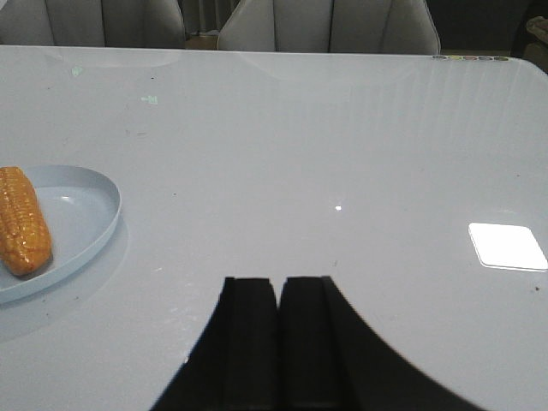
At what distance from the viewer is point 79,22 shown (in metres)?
1.143

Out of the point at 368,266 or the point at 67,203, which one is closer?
the point at 368,266

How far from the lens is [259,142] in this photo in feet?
1.737

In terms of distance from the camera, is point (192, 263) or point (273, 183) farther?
point (273, 183)

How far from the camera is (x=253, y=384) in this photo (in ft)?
0.237

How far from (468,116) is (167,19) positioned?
2.522 feet

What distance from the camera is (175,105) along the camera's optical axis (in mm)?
627

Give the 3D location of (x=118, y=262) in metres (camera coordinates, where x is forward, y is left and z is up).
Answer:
(0.351, 0.127, -0.055)

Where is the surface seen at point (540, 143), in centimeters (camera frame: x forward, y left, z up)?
(52.3, -33.1, 6.4)

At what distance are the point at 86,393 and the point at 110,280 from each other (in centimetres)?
9.5

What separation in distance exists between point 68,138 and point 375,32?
70.8cm

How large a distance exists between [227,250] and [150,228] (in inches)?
3.14

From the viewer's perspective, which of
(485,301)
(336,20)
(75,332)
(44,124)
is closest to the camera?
(75,332)

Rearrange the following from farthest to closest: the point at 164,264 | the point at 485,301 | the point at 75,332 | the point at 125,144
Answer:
the point at 125,144, the point at 164,264, the point at 485,301, the point at 75,332

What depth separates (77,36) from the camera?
3.781 ft

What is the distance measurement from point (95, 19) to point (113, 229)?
0.989 metres

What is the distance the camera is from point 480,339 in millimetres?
287

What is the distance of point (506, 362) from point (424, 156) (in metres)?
0.275

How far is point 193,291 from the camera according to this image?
1.062ft

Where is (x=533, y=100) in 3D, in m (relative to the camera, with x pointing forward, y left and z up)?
(0.641, -0.396, 0.143)

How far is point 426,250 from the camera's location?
36.1 centimetres

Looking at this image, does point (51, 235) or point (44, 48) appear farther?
point (44, 48)

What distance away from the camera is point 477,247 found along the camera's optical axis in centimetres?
36.4
